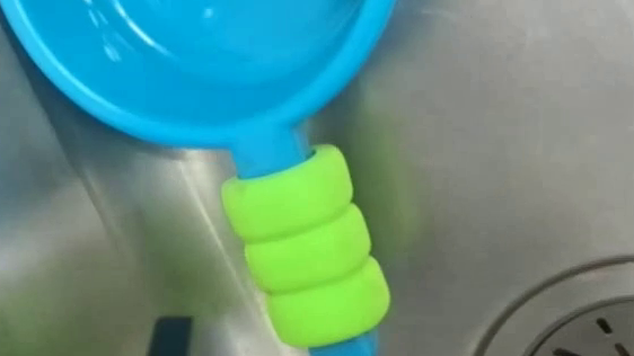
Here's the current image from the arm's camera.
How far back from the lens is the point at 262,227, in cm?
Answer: 23.0 cm.
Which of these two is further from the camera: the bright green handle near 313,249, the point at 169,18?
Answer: The point at 169,18.
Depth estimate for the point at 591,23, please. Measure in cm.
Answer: 24.5 cm.
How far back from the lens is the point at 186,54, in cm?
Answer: 26.8 cm.
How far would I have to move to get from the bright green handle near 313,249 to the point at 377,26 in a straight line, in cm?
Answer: 6.3 cm.
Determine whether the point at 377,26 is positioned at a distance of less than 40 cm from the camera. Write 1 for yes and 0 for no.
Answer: 1
